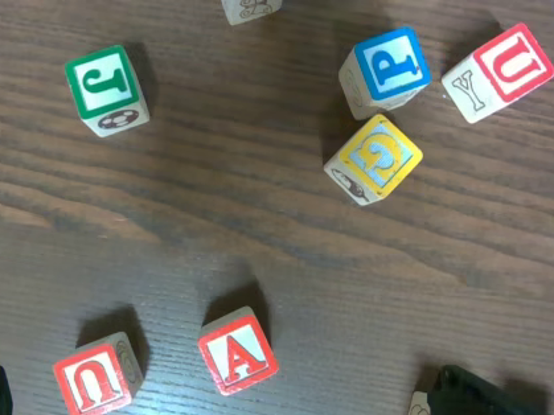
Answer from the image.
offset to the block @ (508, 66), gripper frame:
Right by 13.8 cm, then up by 5.7 cm, then forward by 14.6 cm.
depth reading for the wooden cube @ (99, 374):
19.9 cm.
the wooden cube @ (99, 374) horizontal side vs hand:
Left.
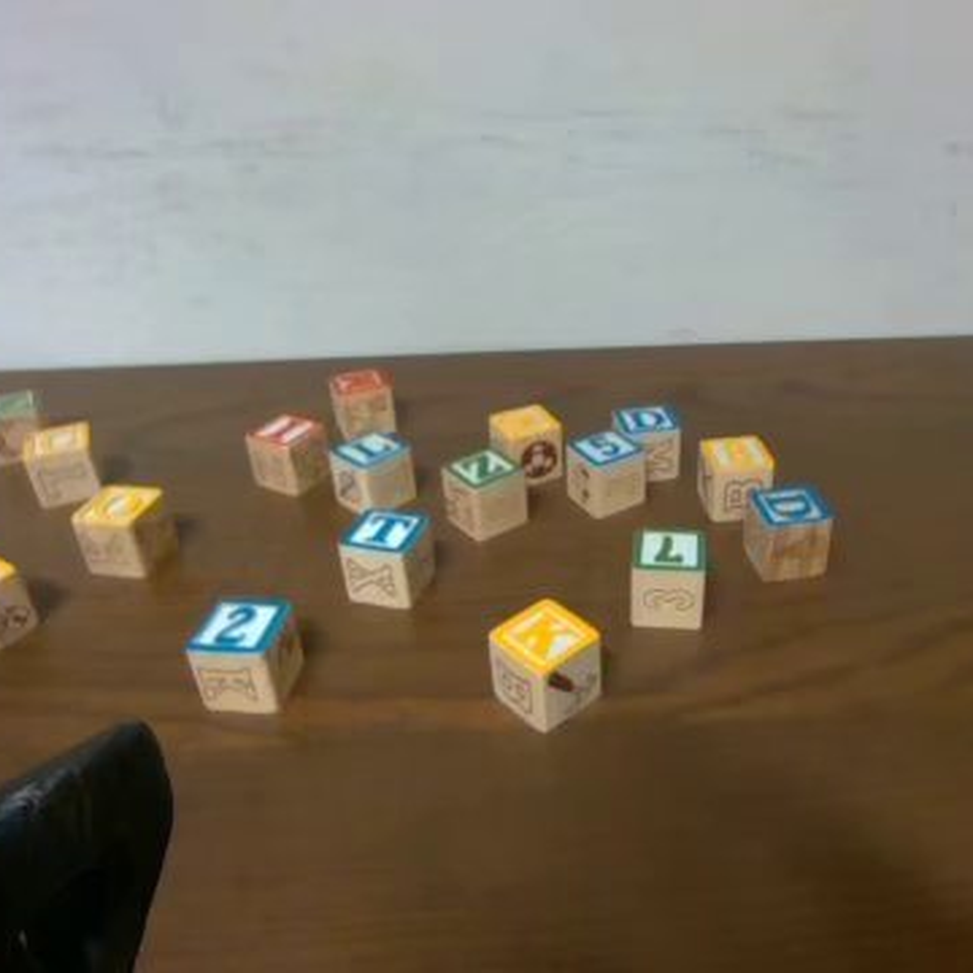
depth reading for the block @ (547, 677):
30.4 cm.
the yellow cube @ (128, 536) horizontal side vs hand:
Left.
